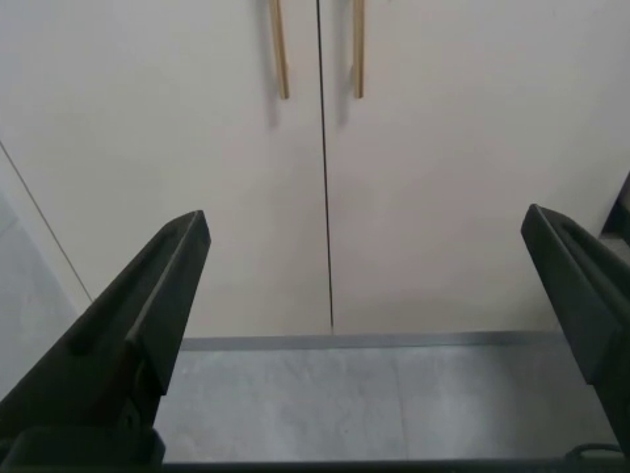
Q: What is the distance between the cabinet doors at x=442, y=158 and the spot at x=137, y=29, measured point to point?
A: roughly 381 mm
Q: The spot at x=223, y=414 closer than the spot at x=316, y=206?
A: no
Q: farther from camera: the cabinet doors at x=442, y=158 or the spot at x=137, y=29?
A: the cabinet doors at x=442, y=158
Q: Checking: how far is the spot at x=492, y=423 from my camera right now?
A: roughly 769 mm
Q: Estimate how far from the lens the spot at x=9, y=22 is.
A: roughly 454 mm
